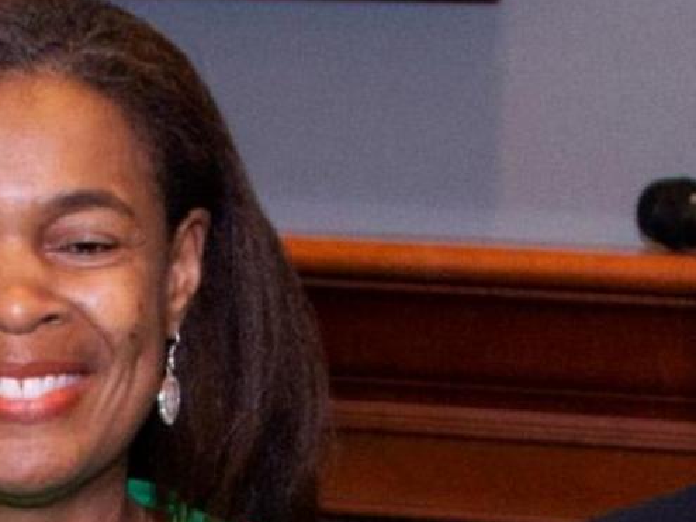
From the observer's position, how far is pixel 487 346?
3.03 metres

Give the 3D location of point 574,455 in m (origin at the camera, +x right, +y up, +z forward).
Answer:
(0.26, -0.22, 3.06)

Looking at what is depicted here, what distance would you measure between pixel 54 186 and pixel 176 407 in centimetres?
29

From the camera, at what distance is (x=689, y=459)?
9.93 ft

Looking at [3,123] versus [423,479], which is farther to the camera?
[423,479]

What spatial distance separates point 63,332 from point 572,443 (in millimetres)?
983

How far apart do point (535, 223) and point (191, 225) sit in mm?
785

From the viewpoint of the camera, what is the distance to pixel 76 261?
223 cm

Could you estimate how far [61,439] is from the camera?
2.24 meters

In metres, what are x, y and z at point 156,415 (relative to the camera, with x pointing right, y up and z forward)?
(-0.18, -0.14, 2.52)

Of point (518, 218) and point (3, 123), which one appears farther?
point (518, 218)

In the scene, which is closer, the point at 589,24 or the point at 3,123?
the point at 3,123

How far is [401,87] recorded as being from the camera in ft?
10.2

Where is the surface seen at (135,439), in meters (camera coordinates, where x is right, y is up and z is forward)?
(-0.20, -0.17, 2.53)

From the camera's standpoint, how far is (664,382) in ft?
9.81

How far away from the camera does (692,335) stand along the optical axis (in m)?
2.95

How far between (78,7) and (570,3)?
0.82 meters

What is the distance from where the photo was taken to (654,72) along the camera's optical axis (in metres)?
3.02

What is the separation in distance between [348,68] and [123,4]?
29 cm

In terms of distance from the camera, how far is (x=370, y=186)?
10.3 ft

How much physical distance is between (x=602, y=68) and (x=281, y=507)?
29.2 inches
